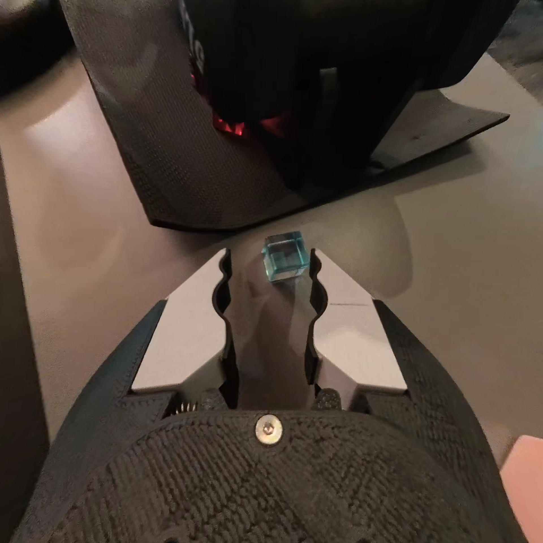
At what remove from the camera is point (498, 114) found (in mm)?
223

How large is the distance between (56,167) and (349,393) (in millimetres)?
239

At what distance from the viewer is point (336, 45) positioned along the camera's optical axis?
110mm

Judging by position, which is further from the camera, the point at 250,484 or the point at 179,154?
the point at 179,154

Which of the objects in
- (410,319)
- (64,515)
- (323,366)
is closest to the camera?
(64,515)

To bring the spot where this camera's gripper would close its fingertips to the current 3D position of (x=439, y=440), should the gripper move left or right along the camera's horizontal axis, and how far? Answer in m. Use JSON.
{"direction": "right", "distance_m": 0.038}

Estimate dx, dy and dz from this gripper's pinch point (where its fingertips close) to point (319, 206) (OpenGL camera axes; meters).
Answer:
(0.040, 0.041, -0.038)

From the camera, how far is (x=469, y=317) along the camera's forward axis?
176 millimetres

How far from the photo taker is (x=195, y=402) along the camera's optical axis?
0.07 m

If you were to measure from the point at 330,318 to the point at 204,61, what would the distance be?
0.12 metres

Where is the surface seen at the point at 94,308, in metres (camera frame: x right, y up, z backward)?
(-0.110, -0.023, -0.142)

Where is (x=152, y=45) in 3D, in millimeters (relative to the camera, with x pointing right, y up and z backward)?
(-112, 212, -214)

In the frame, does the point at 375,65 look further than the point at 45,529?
Yes

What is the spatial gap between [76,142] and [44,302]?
0.13 m

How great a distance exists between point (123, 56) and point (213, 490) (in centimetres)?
30.3

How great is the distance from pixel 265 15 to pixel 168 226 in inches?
4.02

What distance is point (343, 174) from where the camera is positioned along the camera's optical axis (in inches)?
7.70

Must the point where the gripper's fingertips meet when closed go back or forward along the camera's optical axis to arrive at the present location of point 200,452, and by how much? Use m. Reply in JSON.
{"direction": "back", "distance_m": 0.107}

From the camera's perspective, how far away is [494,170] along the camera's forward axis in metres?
0.24

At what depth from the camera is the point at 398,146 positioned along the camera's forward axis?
21.1 cm

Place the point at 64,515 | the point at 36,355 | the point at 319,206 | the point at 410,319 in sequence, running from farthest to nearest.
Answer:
the point at 319,206, the point at 410,319, the point at 36,355, the point at 64,515

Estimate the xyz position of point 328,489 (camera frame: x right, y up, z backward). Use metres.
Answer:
(0.010, -0.040, -0.042)

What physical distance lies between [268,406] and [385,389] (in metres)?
0.10

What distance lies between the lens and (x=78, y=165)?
0.17 m

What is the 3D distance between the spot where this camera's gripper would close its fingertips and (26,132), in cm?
21.3

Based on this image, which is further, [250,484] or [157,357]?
[157,357]

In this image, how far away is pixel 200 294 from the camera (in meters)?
0.10
